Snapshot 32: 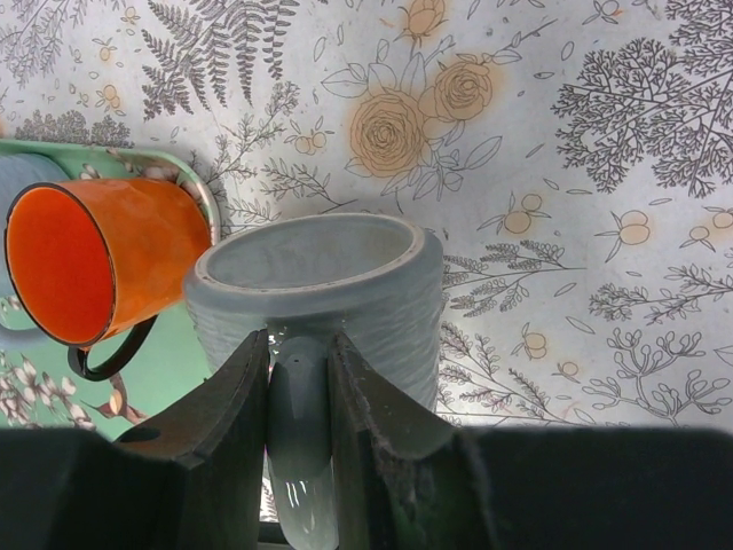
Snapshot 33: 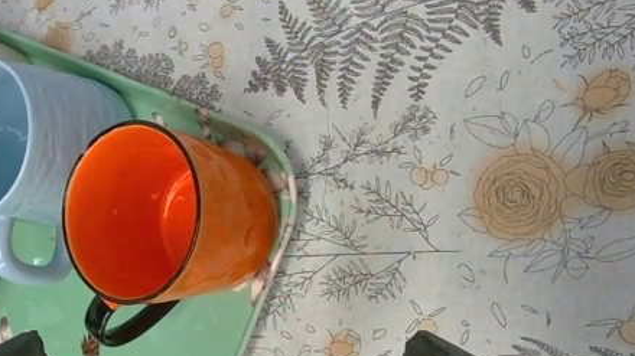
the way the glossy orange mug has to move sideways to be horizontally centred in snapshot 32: right.
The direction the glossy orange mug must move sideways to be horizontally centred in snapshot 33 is right.
